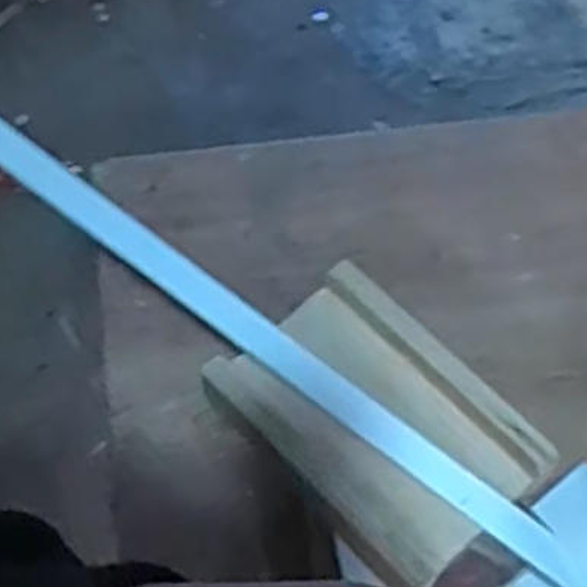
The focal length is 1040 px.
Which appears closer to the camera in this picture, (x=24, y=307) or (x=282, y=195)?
(x=282, y=195)

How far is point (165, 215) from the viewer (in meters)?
0.91

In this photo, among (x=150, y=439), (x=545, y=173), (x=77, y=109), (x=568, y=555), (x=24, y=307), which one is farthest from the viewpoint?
(x=77, y=109)

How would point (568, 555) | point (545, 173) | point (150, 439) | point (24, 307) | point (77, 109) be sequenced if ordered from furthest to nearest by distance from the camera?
1. point (77, 109)
2. point (24, 307)
3. point (545, 173)
4. point (150, 439)
5. point (568, 555)

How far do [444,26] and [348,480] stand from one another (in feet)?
5.13

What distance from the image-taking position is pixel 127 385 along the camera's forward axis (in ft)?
2.65

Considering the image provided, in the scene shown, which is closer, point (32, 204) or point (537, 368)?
point (537, 368)

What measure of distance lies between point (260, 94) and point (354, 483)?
4.663ft

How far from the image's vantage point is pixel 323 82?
2022 millimetres

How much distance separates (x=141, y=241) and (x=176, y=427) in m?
0.17

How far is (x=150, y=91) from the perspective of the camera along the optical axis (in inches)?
77.06

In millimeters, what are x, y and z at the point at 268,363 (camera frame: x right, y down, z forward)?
(-16, 46, 684)

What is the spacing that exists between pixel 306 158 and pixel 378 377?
309 mm

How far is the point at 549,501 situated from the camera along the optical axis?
2.454 feet

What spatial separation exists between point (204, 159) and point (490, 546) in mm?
447

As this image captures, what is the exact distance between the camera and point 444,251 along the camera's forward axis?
89.1 cm

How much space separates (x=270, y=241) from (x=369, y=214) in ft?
0.30

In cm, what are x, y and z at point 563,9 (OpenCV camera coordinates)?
(54.0, -56.7, 208.2)

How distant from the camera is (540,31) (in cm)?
204.8

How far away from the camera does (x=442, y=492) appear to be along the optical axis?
2.145 feet

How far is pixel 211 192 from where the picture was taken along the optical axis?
91.5 centimetres

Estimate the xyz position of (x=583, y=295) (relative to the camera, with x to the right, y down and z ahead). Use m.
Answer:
(0.239, 0.002, 0.857)

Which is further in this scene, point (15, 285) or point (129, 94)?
point (129, 94)
